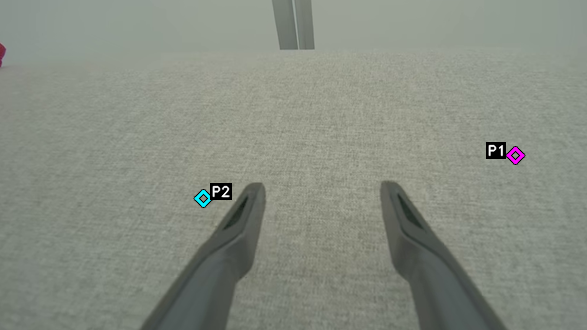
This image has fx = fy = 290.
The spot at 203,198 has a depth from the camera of 0.138 m.
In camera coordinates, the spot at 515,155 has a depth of 0.136 m.
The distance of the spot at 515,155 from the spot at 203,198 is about 0.153 m.
